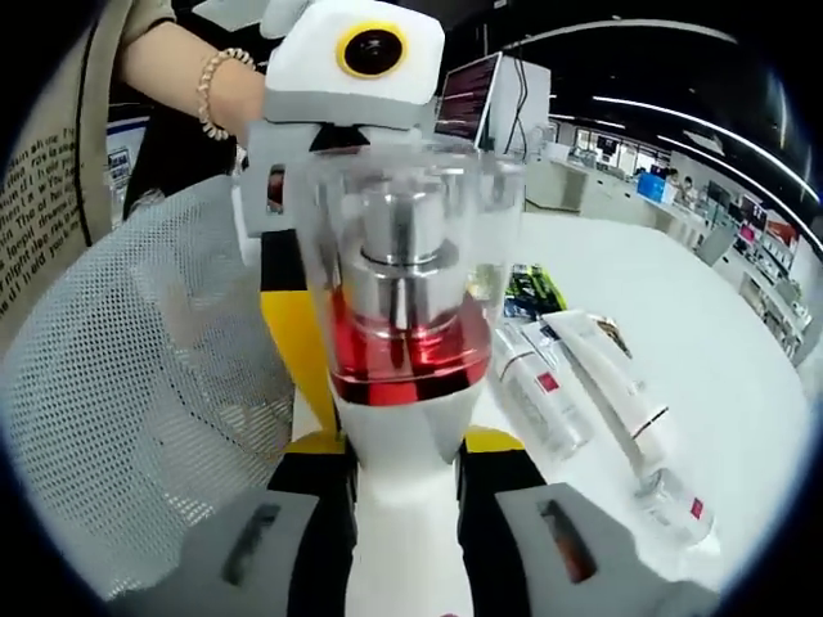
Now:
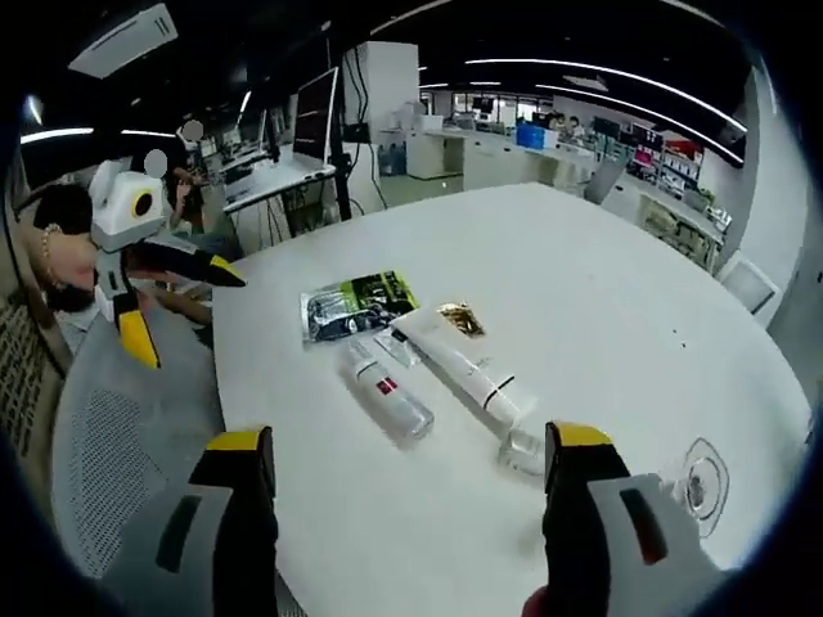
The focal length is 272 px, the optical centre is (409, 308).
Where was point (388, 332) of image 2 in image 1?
[537, 326]
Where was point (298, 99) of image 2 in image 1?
[448, 81]
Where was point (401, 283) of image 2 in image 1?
[549, 281]
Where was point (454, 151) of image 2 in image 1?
[575, 186]
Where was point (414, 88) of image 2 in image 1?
[544, 113]
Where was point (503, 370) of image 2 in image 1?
[659, 398]
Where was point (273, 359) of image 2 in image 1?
hidden
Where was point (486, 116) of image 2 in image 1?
[608, 158]
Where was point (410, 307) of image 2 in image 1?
[559, 308]
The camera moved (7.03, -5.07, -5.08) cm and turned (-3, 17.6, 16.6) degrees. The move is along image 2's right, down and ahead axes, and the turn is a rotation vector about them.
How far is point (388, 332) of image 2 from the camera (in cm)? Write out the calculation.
In image 1: (537, 326)
Lens distortion: too large to triangulate
Estimated depth ≈ 32.8 cm
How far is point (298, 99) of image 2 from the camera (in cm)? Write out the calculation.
In image 1: (448, 81)
Lens distortion: too large to triangulate
Estimated depth ≈ 59.2 cm
